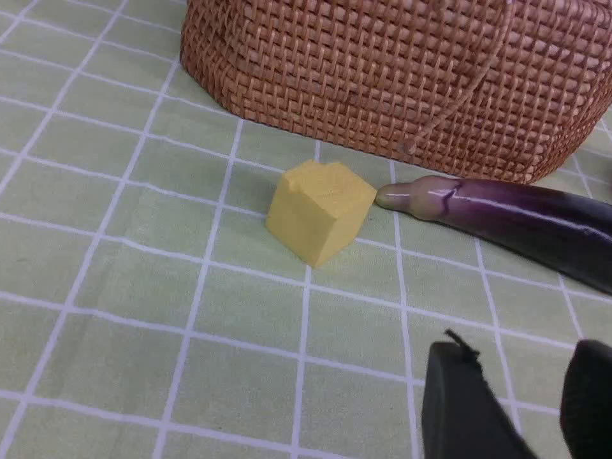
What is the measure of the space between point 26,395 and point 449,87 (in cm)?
24.4

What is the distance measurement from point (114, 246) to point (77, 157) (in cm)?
6.0

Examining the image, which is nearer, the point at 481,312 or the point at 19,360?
the point at 19,360

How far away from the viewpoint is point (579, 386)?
10.7 centimetres

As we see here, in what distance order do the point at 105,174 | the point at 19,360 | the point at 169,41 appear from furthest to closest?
1. the point at 169,41
2. the point at 105,174
3. the point at 19,360

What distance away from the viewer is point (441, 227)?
0.333 meters

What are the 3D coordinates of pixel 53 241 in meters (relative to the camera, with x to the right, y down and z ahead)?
(-0.107, 0.005, 0.242)

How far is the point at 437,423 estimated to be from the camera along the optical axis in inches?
3.75

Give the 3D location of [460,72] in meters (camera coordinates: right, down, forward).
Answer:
(0.080, -0.081, 0.303)

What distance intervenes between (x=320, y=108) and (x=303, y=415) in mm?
172

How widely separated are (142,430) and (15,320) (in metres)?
0.063

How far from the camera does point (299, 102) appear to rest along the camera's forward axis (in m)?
0.321

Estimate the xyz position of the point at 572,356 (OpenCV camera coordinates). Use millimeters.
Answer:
(50, 24, 110)

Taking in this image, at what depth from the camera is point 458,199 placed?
0.300m

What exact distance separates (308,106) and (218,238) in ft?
0.320

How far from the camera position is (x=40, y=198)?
0.839 feet

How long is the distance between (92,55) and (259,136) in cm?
11.1

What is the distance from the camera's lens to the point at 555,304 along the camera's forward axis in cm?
32.7

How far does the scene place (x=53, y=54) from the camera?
334 mm

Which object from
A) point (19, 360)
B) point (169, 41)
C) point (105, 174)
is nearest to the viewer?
point (19, 360)

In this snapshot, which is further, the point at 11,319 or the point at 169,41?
the point at 169,41

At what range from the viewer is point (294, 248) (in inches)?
10.85
